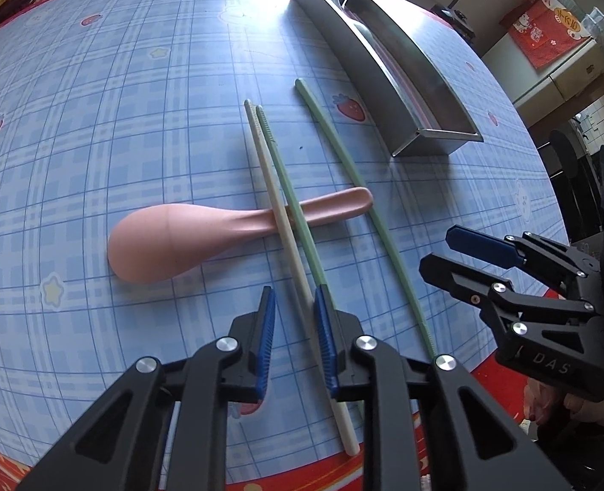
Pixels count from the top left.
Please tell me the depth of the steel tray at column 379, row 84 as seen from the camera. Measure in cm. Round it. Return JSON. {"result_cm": 17}
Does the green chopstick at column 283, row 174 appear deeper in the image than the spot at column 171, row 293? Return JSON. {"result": true}
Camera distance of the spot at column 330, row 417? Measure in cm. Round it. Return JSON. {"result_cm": 13}
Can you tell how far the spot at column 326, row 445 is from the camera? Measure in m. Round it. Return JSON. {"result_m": 0.12}
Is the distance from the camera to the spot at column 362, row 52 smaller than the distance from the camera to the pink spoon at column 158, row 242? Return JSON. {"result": false}
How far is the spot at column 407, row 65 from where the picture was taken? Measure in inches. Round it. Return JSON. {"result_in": 9}
